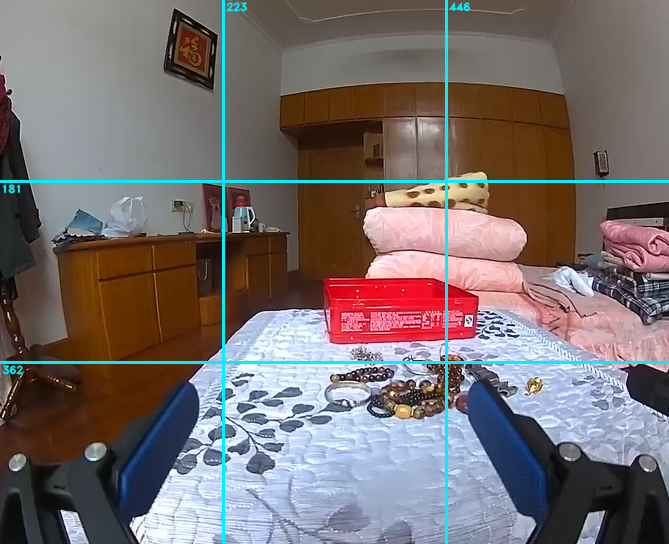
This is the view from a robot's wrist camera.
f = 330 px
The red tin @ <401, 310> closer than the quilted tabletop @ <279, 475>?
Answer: No.
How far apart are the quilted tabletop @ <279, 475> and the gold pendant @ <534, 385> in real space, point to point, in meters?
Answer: 0.29m.
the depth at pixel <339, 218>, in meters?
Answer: 4.43m.
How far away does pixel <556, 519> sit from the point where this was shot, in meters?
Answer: 0.04m.
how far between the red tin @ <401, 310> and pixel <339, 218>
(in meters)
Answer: 4.02m.
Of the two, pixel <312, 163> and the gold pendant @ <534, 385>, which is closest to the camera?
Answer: The gold pendant @ <534, 385>.
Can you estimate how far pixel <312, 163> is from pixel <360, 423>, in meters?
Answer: 4.57m.
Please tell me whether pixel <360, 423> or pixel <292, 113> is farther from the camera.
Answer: Pixel <292, 113>.
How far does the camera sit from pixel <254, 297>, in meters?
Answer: 2.72m.
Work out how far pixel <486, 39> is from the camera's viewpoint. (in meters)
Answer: 3.09m.
